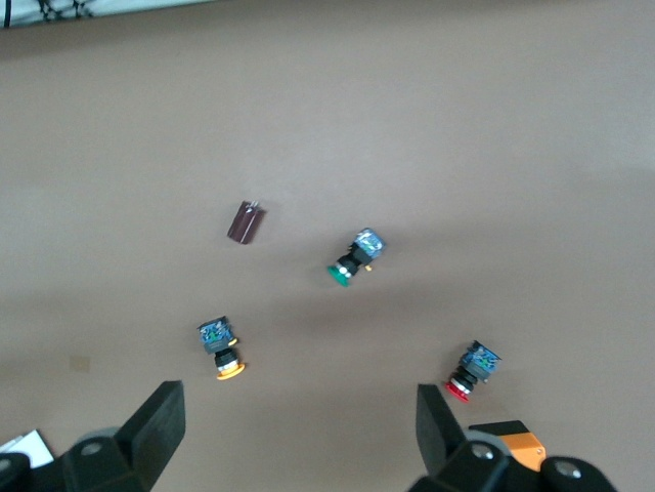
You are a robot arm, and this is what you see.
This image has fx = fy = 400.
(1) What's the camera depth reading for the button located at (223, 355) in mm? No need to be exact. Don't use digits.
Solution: five hundred twenty-nine millimetres
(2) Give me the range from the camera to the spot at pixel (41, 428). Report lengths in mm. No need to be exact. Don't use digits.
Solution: five hundred seventy-five millimetres
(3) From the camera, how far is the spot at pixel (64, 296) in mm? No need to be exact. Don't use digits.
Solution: five hundred fifty-one millimetres
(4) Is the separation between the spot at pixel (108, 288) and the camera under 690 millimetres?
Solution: yes
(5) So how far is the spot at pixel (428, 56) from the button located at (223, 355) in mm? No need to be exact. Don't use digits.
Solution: four hundred seventy-two millimetres
